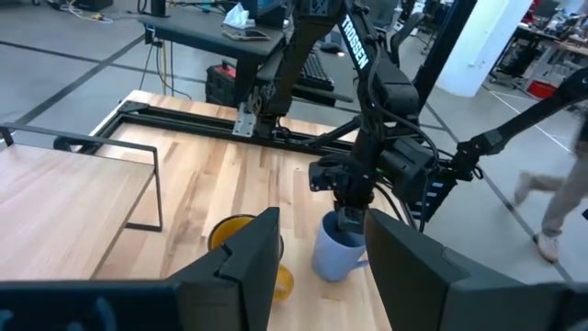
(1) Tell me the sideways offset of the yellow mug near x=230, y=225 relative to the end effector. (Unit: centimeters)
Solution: left 12.2 centimeters
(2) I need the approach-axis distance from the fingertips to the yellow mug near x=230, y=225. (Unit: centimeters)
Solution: 33.4 centimeters
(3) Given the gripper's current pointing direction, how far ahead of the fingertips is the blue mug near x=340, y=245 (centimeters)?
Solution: 33.7 centimeters
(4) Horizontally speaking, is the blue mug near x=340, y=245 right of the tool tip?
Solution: yep
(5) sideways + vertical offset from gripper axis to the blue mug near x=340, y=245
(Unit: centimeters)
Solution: right 6.3 centimeters, then down 24.1 centimeters
